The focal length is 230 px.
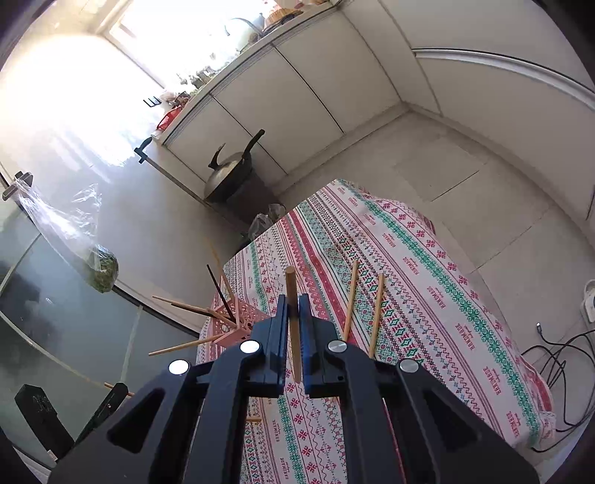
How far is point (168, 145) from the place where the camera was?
1.072 metres

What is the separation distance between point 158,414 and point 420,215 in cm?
49.1

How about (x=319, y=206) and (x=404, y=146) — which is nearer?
(x=319, y=206)

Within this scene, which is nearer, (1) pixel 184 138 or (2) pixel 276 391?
(2) pixel 276 391

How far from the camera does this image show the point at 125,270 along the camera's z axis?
506 mm

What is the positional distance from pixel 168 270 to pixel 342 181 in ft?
2.244

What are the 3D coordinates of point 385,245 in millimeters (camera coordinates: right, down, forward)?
(160, -2, 377)

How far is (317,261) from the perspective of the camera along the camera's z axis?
0.455 m

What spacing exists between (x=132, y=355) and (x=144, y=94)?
1656 mm

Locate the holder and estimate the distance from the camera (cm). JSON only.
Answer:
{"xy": [245, 317], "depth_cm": 37.9}

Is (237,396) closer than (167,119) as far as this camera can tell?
Yes

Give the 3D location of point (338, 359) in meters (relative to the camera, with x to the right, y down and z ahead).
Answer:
(0.016, 0.040, 0.073)

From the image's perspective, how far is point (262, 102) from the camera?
3.237 ft

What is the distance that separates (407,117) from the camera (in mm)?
1026

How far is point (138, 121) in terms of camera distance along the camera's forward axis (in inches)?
37.71

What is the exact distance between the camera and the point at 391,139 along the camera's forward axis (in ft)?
3.295

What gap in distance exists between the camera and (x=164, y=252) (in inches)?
31.18

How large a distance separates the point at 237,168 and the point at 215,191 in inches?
5.49
